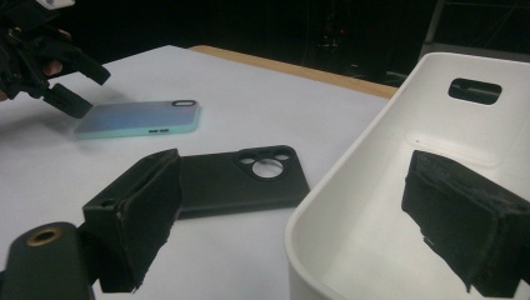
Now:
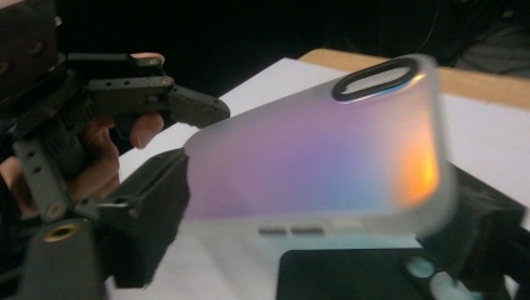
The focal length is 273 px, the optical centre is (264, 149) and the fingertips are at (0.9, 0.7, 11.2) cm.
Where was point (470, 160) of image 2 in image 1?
[308, 113]
